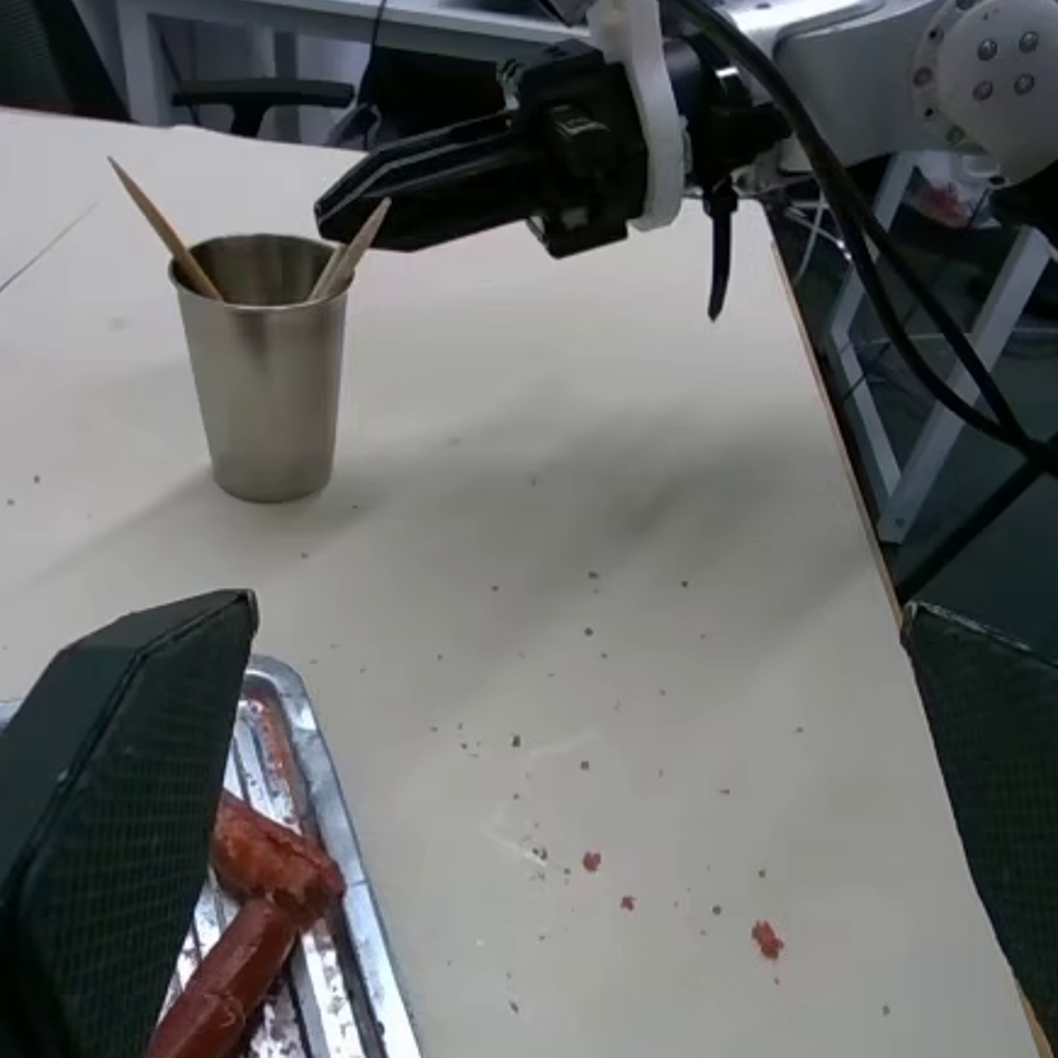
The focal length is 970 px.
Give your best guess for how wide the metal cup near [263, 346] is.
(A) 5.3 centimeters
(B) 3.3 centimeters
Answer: (A) 5.3 centimeters
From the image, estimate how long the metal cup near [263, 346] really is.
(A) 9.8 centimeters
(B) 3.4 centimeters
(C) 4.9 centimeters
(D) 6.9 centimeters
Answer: (A) 9.8 centimeters
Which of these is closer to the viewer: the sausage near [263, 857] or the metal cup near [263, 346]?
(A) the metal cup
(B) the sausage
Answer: (B) the sausage
